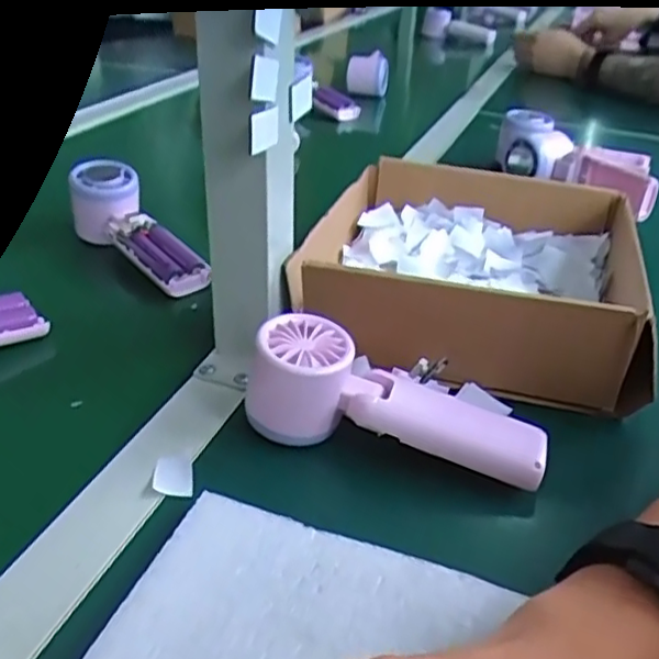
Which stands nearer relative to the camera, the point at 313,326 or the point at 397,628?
the point at 397,628

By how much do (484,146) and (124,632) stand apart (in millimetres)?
769

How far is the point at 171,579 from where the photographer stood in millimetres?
299

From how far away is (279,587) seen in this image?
300 millimetres

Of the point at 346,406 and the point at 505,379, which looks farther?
the point at 505,379

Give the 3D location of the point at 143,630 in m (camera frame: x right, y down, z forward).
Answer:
(-0.075, 0.121, 0.280)

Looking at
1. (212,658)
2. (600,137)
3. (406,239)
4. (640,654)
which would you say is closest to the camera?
(640,654)

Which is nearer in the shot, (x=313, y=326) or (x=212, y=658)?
(x=212, y=658)

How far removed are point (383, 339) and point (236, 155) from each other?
14.4 cm

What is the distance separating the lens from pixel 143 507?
1.146 ft

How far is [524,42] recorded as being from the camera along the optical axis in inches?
49.01

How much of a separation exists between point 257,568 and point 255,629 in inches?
1.14

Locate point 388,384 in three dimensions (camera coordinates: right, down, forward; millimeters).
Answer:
(33, 31, 387)

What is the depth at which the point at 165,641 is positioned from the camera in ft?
0.91

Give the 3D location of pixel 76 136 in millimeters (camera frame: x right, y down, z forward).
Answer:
(-397, -302, 1092)

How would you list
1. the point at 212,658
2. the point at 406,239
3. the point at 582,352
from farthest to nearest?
the point at 406,239
the point at 582,352
the point at 212,658

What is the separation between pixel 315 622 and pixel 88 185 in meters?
0.41

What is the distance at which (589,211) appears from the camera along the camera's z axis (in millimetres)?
548

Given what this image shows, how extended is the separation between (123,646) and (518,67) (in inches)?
43.12

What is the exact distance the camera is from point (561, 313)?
0.40m

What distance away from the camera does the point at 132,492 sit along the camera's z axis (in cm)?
35.7

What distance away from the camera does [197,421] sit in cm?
40.9

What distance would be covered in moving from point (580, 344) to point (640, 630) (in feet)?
0.65
